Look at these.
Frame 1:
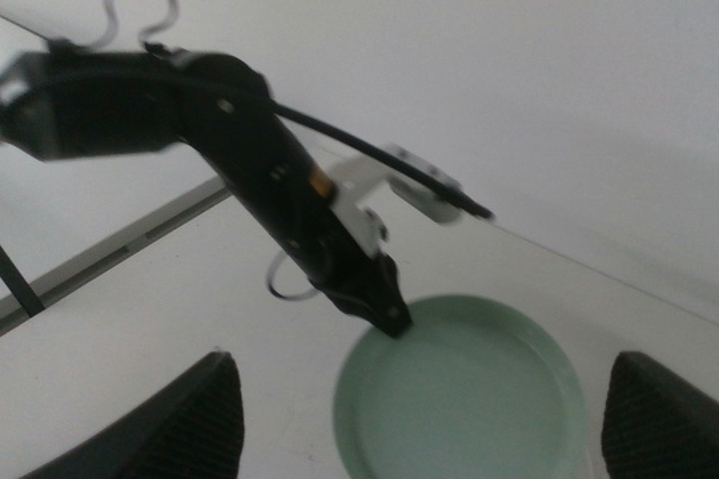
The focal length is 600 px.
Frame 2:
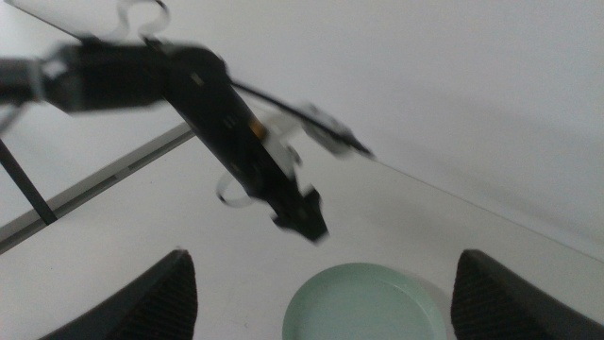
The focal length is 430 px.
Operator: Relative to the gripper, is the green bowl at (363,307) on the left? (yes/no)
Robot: no
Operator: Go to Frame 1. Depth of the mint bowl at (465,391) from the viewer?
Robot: 47.5 cm
